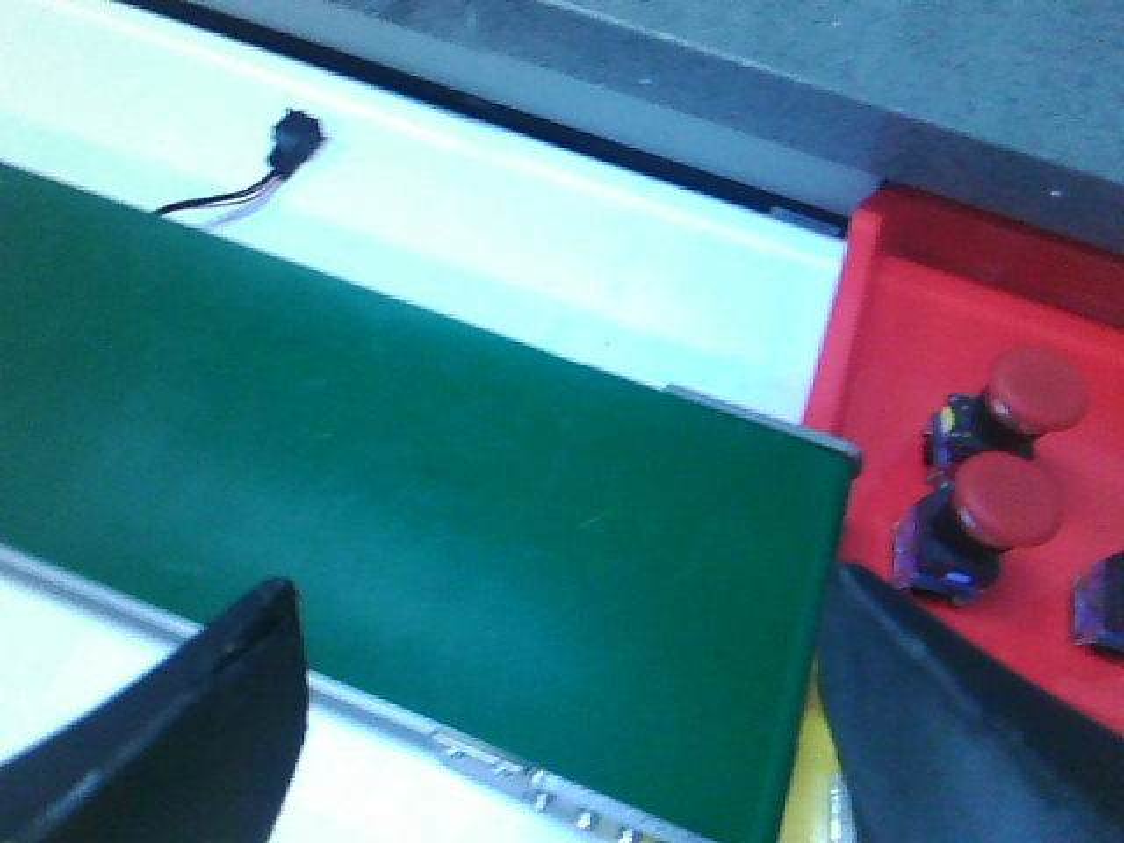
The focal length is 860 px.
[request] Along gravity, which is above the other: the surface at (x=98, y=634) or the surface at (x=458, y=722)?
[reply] The surface at (x=458, y=722).
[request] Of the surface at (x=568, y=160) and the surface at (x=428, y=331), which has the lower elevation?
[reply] The surface at (x=568, y=160).
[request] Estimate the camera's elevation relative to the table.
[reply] Around 36 centimeters.
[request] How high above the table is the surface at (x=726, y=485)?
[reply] Around 7 centimeters.
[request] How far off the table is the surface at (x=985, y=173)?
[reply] Around 7 centimeters.
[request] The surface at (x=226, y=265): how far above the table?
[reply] Around 7 centimeters.
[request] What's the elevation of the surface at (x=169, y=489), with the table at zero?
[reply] Around 7 centimeters.
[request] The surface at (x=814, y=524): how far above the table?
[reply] Around 7 centimeters.
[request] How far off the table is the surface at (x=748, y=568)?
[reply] Around 7 centimeters.
